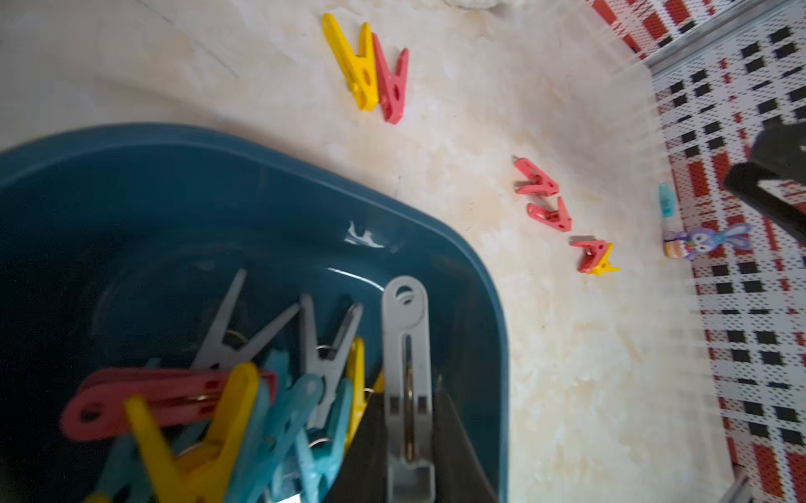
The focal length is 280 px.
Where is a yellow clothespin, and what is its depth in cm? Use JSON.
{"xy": [357, 65], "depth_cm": 17.2}
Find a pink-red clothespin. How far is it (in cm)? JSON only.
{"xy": [390, 82], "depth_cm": 18.4}
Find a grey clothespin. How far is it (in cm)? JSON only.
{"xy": [214, 353], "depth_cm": 11.0}
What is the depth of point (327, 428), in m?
0.132
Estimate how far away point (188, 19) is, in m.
0.138
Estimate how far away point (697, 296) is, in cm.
52.8
